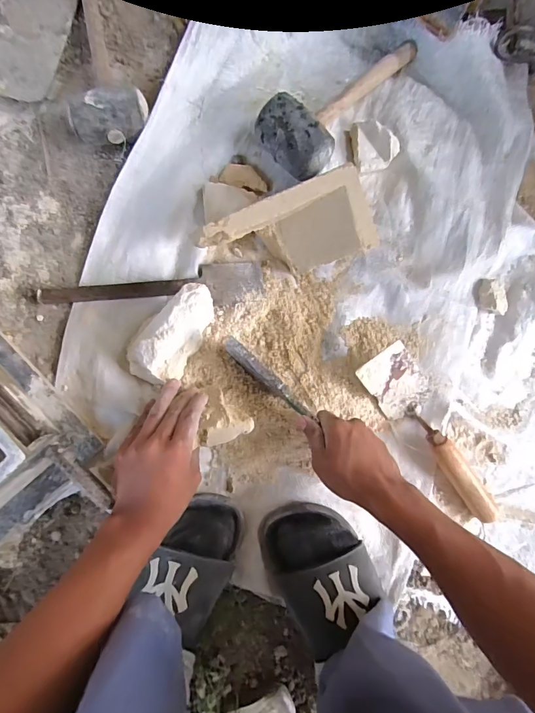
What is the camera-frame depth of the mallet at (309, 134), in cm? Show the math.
Opposite edges: (409, 41), (297, 182)
Actual span across the view ≈ 24.5 cm
Span in the image = √((409 - 297)² + (182 - 41)²) = 180 px
Focal length ≈ 410 px
Depth = focal length · actual span / span in the image = 410 · 24.5 / 180 = 55.8 cm
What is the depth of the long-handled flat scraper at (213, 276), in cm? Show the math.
Opposite edges: (36, 295), (262, 282)
Actual span across the view ≈ 29.2 cm
Span in the image = √((262 - 36)² + (295 - 282)²) = 226 px
Depth = focal length · actual span / span in the image = 410 · 29.2 / 226 = 53.0 cm
